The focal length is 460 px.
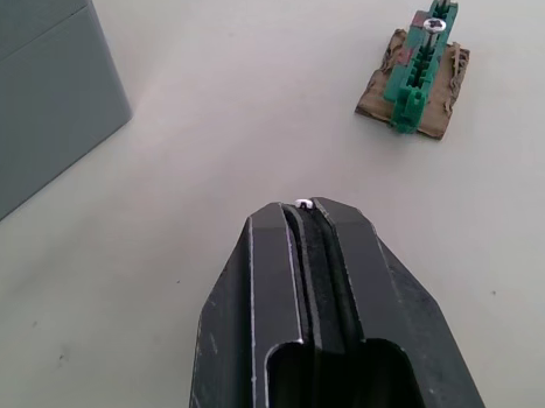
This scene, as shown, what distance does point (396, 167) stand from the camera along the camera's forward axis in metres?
0.130

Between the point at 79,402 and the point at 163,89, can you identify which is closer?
the point at 79,402

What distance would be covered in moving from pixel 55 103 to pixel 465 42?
0.131 m

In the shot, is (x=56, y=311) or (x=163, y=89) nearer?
(x=56, y=311)

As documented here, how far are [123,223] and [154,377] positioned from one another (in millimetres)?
43

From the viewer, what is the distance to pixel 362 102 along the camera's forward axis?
14.1 centimetres

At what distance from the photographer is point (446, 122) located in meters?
0.137

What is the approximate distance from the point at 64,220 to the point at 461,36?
141 millimetres

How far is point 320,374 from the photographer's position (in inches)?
2.40

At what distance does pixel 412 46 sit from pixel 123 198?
0.098 metres

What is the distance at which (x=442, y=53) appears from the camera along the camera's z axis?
0.445 ft

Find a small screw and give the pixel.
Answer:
[305,202]

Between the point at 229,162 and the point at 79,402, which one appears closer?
the point at 79,402

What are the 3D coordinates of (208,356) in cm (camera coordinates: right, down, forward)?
(-0.9, 2.1, 6.1)

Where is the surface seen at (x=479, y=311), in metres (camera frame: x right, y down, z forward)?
(0.048, 0.025, 0.106)

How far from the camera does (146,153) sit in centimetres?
13.6

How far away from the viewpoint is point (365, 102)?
0.141m

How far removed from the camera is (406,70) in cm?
13.2
